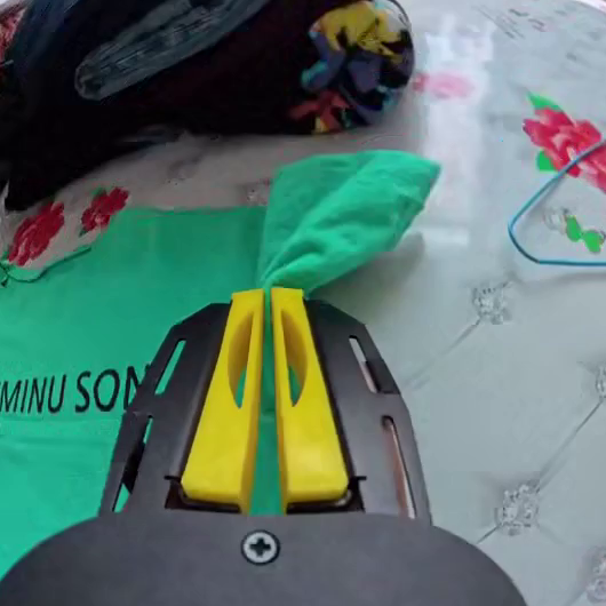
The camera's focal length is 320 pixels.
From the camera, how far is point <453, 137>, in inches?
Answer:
Approximately 13.2 in.
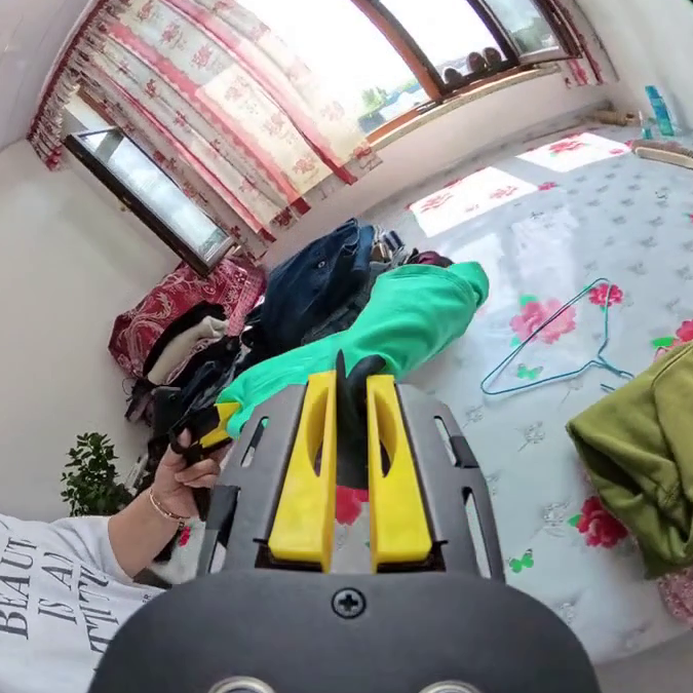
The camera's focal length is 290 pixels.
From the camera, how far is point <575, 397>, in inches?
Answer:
Approximately 17.4 in.
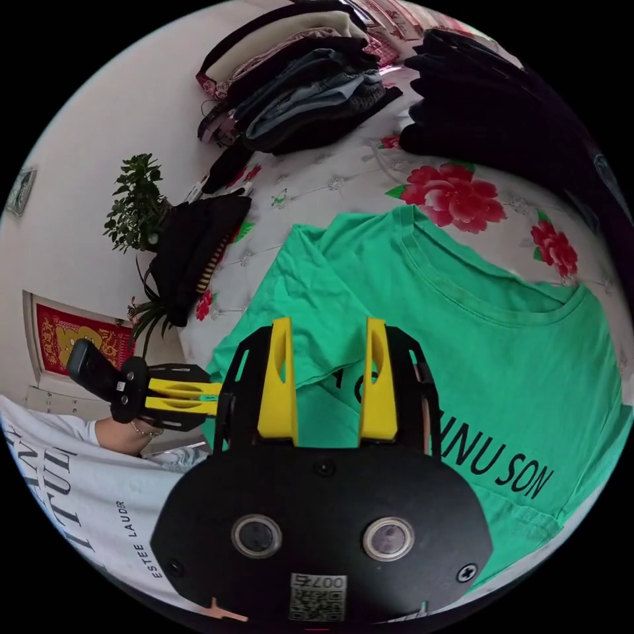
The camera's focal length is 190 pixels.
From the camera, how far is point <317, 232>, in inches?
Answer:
Approximately 10.3 in.
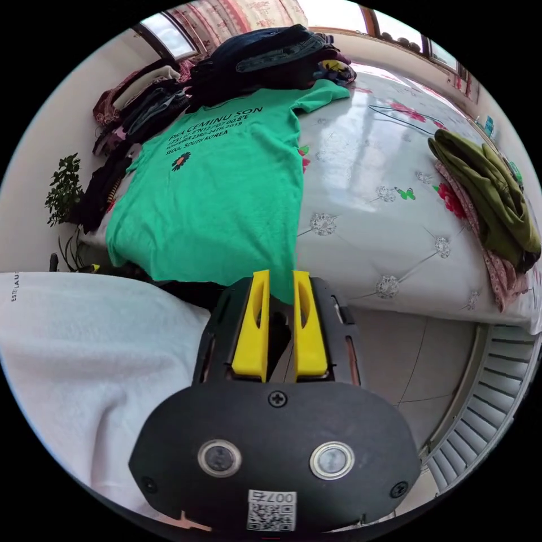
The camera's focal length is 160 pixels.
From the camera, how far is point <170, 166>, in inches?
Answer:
Approximately 14.5 in.
